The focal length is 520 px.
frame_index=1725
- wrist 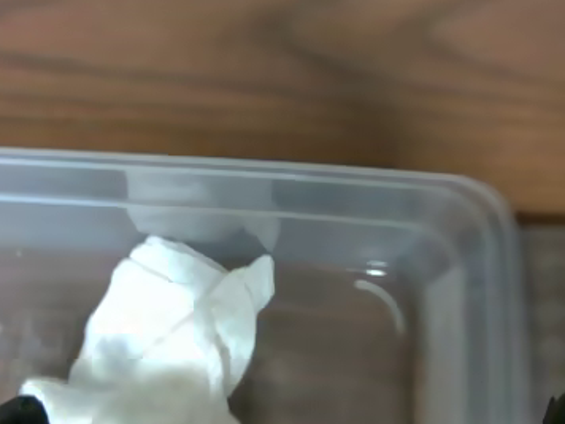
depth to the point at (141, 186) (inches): 7.8
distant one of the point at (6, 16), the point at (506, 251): point at (6, 16)
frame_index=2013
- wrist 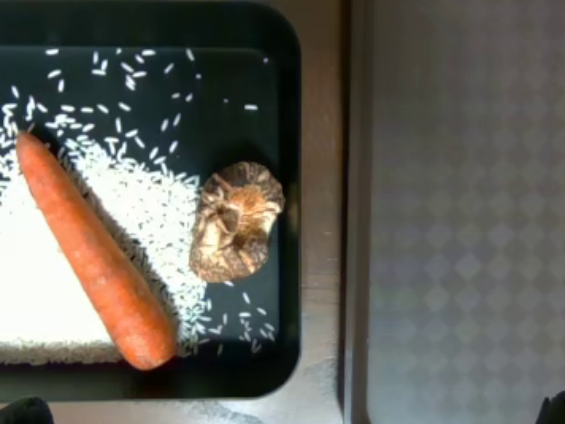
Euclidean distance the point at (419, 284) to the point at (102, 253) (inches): 6.6
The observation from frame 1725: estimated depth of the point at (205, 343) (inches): 9.0
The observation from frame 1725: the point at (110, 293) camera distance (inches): 9.6
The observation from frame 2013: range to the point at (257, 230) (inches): 10.1
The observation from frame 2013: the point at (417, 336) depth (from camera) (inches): 11.1
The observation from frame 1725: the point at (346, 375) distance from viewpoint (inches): 9.4
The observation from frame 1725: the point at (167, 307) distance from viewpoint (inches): 9.3
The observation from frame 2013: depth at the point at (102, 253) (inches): 10.1
